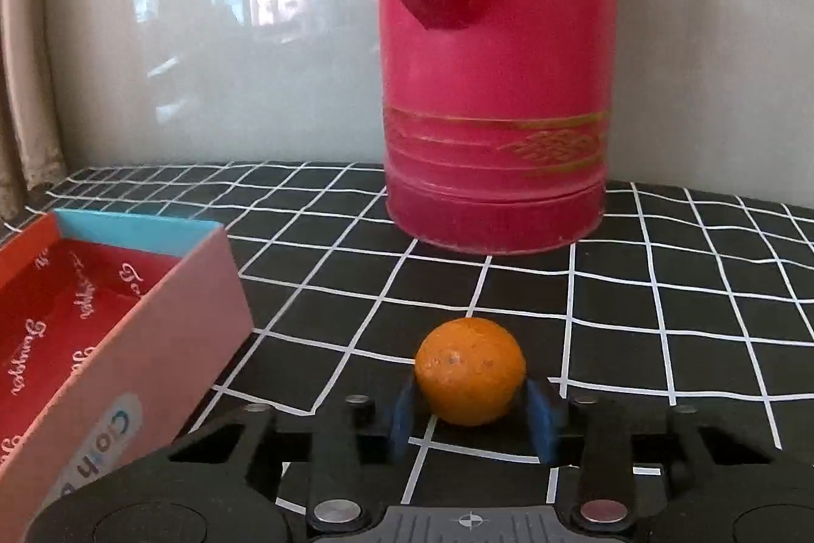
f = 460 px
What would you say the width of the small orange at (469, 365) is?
Best guess: 36 mm.
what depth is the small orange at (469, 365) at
About 144 mm.
